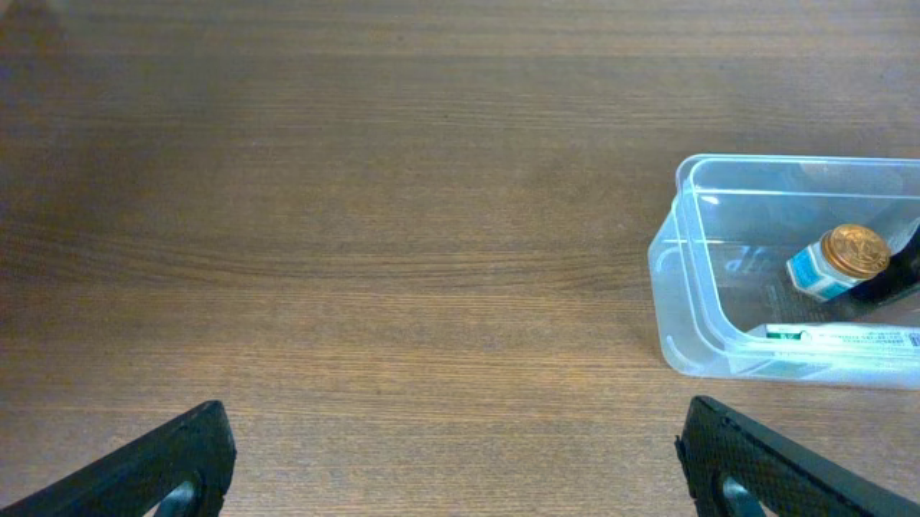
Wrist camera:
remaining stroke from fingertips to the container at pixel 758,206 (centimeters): 24.2
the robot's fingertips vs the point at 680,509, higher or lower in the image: higher
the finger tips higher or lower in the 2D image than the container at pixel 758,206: lower
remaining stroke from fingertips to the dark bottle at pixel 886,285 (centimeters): 22.0
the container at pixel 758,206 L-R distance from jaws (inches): 8.3 to the right
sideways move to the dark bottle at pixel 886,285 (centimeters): 30.5 to the right
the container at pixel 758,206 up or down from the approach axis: down
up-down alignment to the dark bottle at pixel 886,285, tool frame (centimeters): 9.0 down
